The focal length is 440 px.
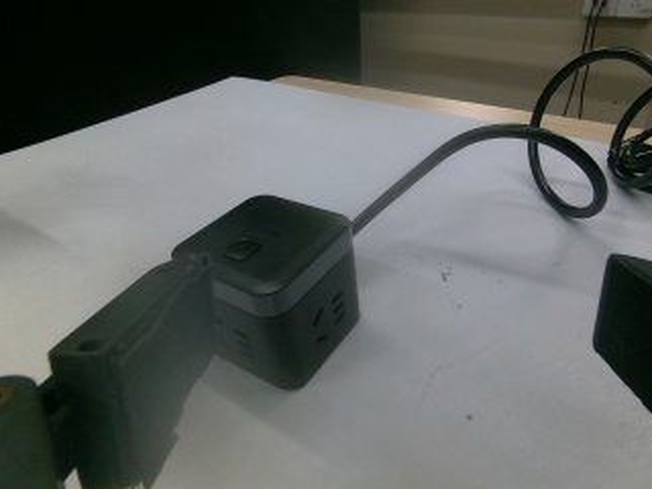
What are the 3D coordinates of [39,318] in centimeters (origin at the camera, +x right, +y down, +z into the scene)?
(-15.4, 4.0, 25.3)

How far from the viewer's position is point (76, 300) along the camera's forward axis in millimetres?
262

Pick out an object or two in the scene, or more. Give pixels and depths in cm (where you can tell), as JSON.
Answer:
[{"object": "cube", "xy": [276, 280], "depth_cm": 16.5}, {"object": "cable", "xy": [634, 127]}]

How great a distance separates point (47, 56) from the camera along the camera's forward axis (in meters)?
0.76

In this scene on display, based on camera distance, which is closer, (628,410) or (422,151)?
(628,410)

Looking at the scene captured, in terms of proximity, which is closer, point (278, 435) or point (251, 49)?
point (278, 435)

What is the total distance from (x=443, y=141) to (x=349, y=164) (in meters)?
0.09

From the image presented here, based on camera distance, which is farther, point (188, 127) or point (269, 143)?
point (188, 127)

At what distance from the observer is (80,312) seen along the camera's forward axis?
0.829ft

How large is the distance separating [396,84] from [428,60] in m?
0.17

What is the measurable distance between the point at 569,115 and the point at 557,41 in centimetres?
22.2

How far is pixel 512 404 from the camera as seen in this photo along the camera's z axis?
6.78 inches

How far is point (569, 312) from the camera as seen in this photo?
20.7 cm

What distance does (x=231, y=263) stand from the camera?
0.18 m

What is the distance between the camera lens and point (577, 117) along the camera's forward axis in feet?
4.27

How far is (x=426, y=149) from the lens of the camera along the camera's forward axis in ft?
1.23

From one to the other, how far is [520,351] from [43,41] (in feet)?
2.81

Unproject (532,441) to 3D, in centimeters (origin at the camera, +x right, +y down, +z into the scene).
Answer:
(7.7, 7.4, 15.9)
